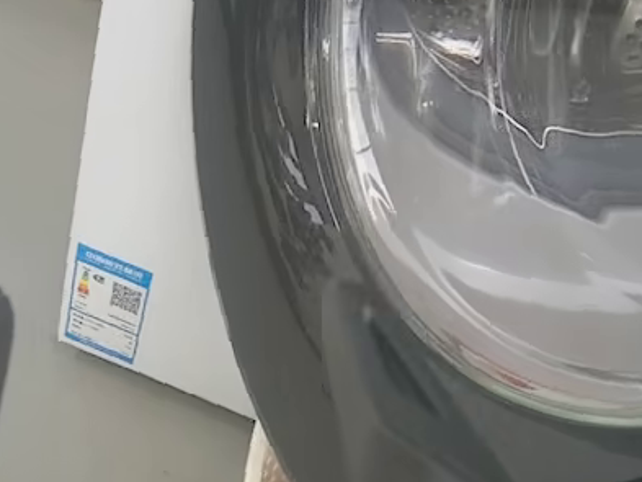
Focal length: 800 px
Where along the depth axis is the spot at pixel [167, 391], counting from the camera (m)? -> 0.727m
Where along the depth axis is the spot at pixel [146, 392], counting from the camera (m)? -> 0.717m
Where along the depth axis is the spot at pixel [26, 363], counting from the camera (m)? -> 0.698m
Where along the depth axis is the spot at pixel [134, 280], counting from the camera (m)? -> 0.639m
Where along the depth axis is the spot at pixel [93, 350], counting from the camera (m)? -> 0.690m
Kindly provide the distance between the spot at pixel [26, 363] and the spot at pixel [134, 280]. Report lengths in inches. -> 5.9in
